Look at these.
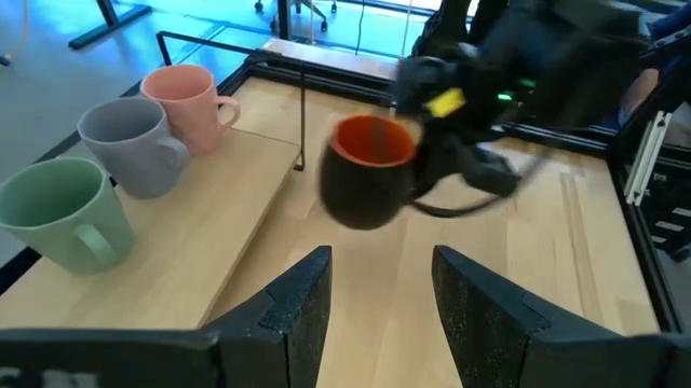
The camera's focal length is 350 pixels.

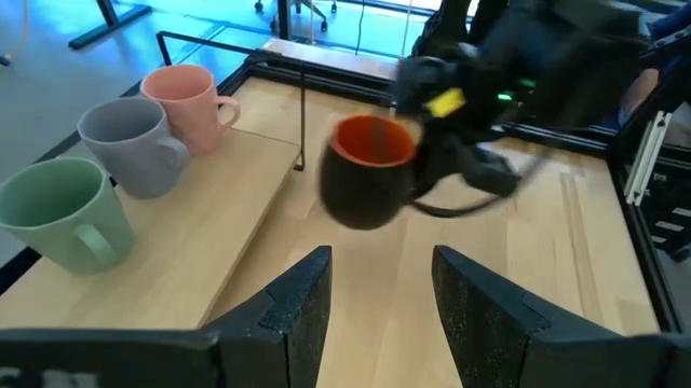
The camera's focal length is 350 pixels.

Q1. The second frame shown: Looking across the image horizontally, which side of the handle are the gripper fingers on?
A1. right

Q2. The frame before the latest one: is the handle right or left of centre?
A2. left

